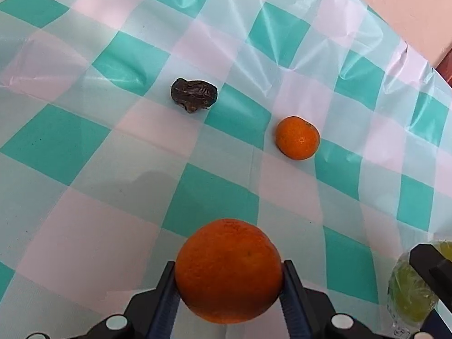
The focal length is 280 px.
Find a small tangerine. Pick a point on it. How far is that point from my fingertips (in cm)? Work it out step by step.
Where the fingertips would meet: pixel (230, 272), depth: about 13.1 cm
Small tangerine: pixel (297, 138), depth: about 23.9 cm
Ahead = object depth - fingertip depth = 23.9 - 13.1 = 10.8 cm
Right of the fingertips: about 5.8 cm
Down from the fingertips: about -8.8 cm
Distance = sqrt(ahead^2 + right^2 + down^2) = sqrt(10.8^2 + 5.8^2 + (-8.8)^2) = 15.1 cm
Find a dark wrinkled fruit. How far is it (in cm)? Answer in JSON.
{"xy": [194, 94], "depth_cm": 21.0}
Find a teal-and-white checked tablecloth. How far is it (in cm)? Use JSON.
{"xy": [50, 183], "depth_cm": 13.3}
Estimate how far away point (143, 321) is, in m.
0.076
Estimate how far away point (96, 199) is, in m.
0.141
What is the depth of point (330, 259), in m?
0.193
